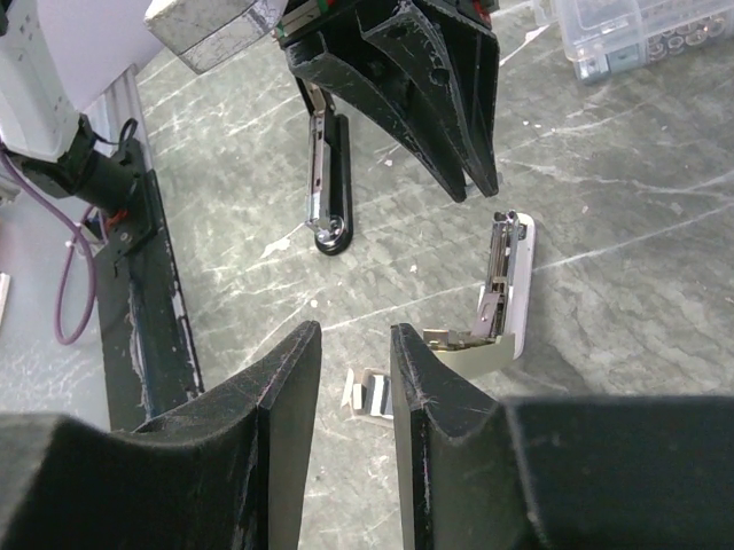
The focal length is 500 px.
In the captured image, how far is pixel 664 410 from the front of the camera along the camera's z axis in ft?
0.11

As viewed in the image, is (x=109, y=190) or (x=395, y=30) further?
(x=109, y=190)

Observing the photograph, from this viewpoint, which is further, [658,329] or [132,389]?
[132,389]

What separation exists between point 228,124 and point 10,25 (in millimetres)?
256

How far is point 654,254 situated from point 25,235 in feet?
2.79

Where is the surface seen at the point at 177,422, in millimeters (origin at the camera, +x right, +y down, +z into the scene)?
(-29, 22, 76)

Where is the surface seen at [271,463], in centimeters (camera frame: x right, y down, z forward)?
(-1.6, 3.2, 8.4)

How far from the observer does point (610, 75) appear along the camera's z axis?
36.7 centimetres

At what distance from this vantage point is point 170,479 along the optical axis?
0.158ft

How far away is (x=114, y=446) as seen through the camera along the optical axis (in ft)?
0.13

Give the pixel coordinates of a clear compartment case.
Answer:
(669,30)

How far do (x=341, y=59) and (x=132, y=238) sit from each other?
1.588 feet

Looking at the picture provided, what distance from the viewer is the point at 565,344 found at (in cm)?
31.3

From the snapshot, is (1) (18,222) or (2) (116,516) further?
(1) (18,222)

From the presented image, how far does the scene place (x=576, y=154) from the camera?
35.9 centimetres

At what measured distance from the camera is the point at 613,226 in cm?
32.6

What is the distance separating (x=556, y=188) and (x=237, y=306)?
301 millimetres

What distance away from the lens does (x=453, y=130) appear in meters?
0.23
